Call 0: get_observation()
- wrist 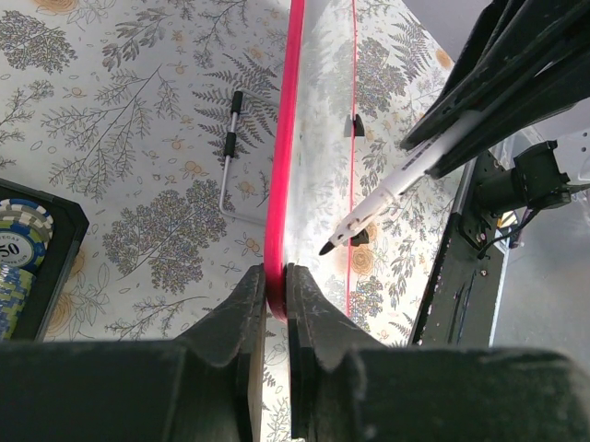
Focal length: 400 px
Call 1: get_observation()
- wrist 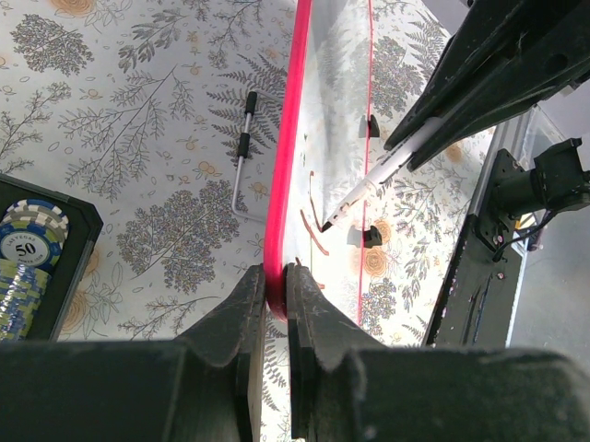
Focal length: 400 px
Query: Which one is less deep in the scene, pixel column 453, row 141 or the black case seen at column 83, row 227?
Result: pixel column 453, row 141
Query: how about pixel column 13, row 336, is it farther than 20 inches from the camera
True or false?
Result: false
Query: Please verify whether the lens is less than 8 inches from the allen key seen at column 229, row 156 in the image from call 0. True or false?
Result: false
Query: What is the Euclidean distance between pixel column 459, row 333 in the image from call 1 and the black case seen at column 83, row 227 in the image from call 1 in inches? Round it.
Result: 18 inches
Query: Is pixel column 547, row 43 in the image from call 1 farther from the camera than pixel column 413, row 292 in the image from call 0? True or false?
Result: false
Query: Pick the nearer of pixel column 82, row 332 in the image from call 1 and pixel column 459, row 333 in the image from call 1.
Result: pixel column 82, row 332 in the image from call 1
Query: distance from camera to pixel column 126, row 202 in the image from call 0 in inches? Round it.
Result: 14 inches
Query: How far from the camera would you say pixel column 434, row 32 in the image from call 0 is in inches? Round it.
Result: 31 inches
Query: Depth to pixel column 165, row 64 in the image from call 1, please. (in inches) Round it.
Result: 16 inches
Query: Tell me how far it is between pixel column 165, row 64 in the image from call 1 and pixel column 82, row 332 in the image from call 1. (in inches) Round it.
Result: 11 inches
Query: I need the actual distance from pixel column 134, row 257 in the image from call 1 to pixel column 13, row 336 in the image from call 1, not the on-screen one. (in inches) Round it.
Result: 5 inches
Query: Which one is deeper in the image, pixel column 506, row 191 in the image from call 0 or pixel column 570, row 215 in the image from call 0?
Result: pixel column 570, row 215 in the image from call 0
